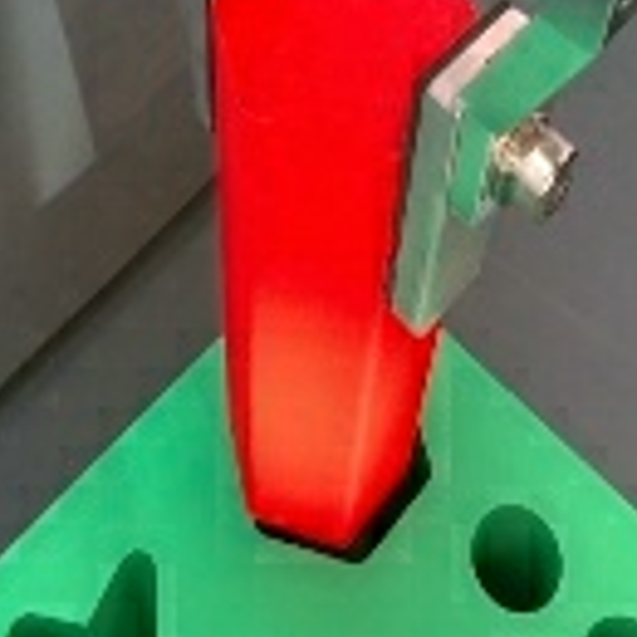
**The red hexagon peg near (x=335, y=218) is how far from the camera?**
12.4 cm

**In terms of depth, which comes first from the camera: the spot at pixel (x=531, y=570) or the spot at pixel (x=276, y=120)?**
the spot at pixel (x=276, y=120)

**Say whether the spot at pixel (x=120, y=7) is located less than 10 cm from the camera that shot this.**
no

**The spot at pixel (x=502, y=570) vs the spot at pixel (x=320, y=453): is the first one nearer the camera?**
no

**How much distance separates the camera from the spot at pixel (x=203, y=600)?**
18.9 cm

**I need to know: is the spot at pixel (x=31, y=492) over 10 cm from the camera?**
yes

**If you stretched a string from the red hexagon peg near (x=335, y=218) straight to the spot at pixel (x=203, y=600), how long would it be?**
9.7 cm

